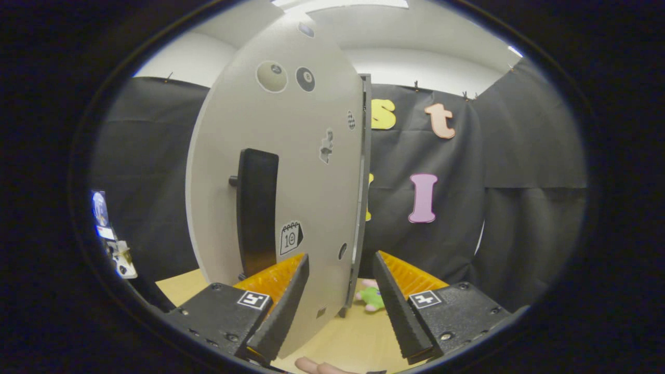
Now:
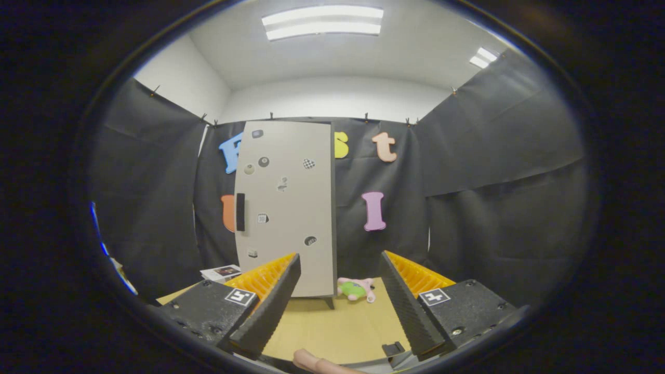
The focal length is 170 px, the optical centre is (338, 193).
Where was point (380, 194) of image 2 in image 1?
[433, 178]
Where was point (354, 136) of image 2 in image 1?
[402, 105]
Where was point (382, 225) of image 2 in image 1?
[431, 217]
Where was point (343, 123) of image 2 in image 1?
[388, 91]
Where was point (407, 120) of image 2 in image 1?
[465, 94]
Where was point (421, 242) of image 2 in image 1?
[469, 243]
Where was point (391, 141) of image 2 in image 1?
[448, 114]
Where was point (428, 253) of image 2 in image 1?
[474, 257]
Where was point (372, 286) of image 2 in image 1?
hidden
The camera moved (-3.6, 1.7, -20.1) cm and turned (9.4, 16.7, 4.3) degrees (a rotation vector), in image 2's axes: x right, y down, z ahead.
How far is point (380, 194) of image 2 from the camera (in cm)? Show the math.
Same point in image 1: (433, 178)
Lens distortion: too large to triangulate
Estimated depth ≈ 113.8 cm
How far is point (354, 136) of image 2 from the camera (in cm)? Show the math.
Same point in image 1: (402, 105)
Lens distortion: too large to triangulate
Estimated depth ≈ 119.8 cm
